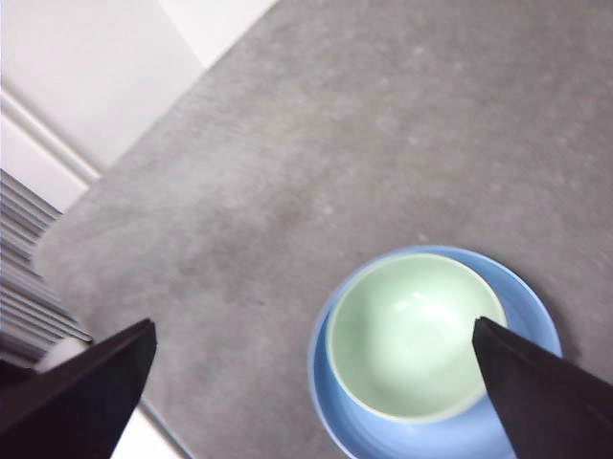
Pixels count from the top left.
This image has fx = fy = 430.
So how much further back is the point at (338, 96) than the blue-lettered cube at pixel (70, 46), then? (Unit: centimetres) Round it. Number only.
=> Not in frame.
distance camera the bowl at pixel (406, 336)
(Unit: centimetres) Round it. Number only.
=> 39
